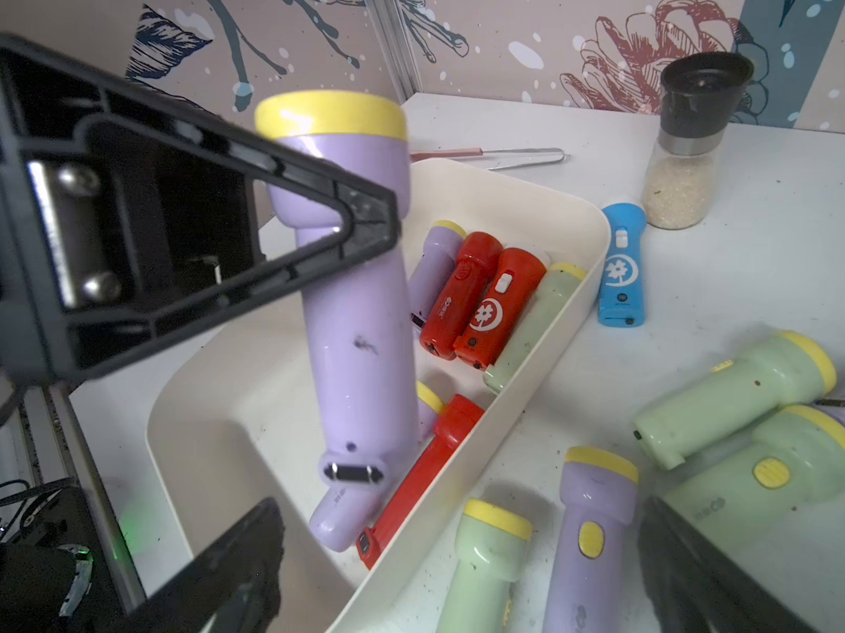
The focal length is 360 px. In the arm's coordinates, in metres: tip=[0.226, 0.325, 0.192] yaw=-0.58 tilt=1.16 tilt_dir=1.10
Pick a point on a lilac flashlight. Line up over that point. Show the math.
Lilac flashlight: at (364, 328)
Where the gripper would land: (521, 575)
Offset right in the image ~ -0.023 m
Offset up in the image ~ 0.040 m
Image right, in the arm's axes = (cos(yaw), sin(yaw)) = (cos(-0.58), sin(-0.58)) = (0.836, -0.548)
Image up, in the arm's axes = (-sin(yaw), cos(yaw)) = (0.548, 0.836)
Move = offset right * image right + offset up * image up = -0.023 * (0.836, -0.548) + 0.040 * (0.548, 0.836) = (0.003, 0.046) m
New position = tip + move = (0.226, 0.325) + (0.003, 0.046) = (0.229, 0.371) m
Distance to move = sqrt(0.003**2 + 0.046**2) = 0.046 m
Lined up before the move (within 0.02 m)? 0.046 >= 0.02, so no
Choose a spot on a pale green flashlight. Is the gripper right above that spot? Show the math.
Pale green flashlight: at (487, 563)
Where the gripper would land: (521, 575)
Offset right in the image ~ -0.019 m
Offset up in the image ~ 0.005 m
Image right, in the arm's axes = (cos(yaw), sin(yaw)) = (cos(-0.58), sin(-0.58)) = (0.836, -0.548)
Image up, in the arm's axes = (-sin(yaw), cos(yaw)) = (0.548, 0.836)
Move = offset right * image right + offset up * image up = -0.019 * (0.836, -0.548) + 0.005 * (0.548, 0.836) = (-0.013, 0.015) m
New position = tip + move = (0.226, 0.325) + (-0.013, 0.015) = (0.213, 0.340) m
Distance to move = sqrt((-0.013)**2 + 0.015**2) = 0.01985 m
Lined up (within 0.02 m)? 0.01985 < 0.02, so yes
